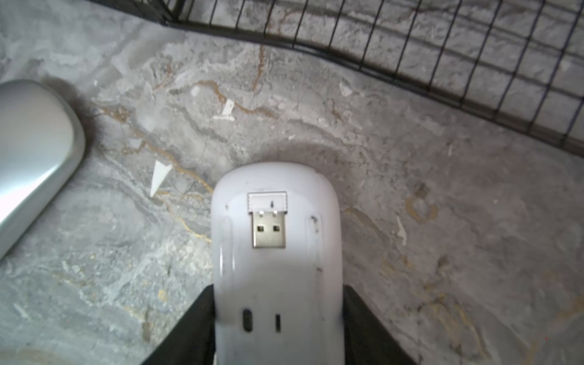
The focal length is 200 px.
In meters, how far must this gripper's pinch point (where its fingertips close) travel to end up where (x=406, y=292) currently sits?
0.060

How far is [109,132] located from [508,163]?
0.203 metres

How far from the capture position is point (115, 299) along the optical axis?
0.113 m

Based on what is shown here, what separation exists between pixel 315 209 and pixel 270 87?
2.53 inches

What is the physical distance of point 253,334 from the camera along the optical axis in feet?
0.245

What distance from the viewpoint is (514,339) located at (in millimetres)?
93

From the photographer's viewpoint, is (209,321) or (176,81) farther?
(176,81)

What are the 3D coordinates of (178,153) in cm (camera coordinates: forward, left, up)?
(11.0, 5.5, 1.3)

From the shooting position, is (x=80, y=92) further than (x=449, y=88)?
Yes

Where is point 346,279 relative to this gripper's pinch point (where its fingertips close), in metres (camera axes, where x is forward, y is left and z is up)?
(0.006, -0.031, 0.005)

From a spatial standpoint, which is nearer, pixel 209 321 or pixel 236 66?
pixel 209 321

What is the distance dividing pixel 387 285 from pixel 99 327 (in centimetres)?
15.6

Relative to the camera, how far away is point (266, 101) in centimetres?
10.5

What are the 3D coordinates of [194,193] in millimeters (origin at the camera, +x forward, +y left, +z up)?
(109, 46, -7)

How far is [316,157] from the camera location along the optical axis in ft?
0.337

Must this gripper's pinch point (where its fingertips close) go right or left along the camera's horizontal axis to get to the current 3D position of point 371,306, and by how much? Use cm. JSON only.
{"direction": "right", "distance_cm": 4.4}

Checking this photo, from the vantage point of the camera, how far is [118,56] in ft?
0.375

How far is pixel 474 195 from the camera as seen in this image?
9.5 centimetres

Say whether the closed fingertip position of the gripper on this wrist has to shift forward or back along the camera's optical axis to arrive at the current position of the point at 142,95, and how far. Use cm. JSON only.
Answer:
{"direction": "forward", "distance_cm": 1.7}

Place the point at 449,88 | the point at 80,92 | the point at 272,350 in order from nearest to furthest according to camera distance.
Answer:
the point at 272,350
the point at 449,88
the point at 80,92

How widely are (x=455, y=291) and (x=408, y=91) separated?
0.091 meters

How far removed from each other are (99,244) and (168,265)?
0.138 ft

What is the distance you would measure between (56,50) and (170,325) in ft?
0.527

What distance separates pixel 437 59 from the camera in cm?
9.7

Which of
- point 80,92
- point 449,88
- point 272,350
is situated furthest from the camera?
point 80,92

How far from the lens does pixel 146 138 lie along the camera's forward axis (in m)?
0.112

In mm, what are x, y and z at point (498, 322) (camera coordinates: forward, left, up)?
(94, -100, -61)
